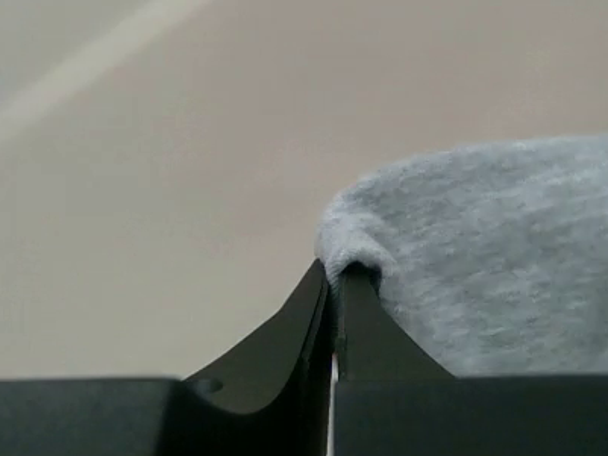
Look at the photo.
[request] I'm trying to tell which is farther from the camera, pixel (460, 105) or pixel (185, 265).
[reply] pixel (185, 265)
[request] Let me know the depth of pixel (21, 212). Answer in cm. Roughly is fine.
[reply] 54
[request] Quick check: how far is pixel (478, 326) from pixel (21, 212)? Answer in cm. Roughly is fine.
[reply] 46
